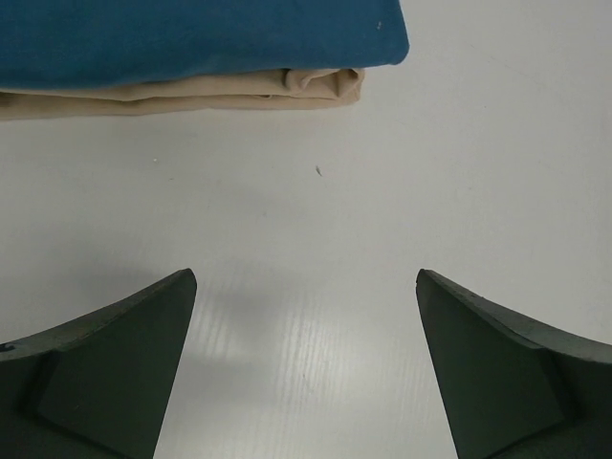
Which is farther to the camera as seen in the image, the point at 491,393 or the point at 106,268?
the point at 106,268

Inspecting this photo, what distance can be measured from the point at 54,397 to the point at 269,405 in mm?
162

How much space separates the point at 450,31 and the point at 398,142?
132 mm

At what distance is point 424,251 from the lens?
0.27 m

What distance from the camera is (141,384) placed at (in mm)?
103

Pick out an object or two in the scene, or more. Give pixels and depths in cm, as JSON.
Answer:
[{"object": "teal shirt", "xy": [190, 39], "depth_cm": 18.8}]

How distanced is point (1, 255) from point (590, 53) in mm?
537

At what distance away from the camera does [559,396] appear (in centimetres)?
6.5

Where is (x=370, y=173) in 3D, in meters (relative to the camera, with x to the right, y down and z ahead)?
(0.044, -0.044, 0.266)

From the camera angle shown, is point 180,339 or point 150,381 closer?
point 150,381

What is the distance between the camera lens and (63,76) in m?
0.18

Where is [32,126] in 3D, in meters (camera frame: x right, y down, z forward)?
(-0.148, -0.058, 0.199)

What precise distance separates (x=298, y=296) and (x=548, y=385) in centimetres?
17.2

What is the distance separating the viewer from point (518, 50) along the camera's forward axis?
353mm

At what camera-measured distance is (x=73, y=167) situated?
7.97 inches

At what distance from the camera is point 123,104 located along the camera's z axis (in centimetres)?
20.8

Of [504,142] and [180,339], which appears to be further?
[504,142]

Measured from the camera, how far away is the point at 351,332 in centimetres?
23.9
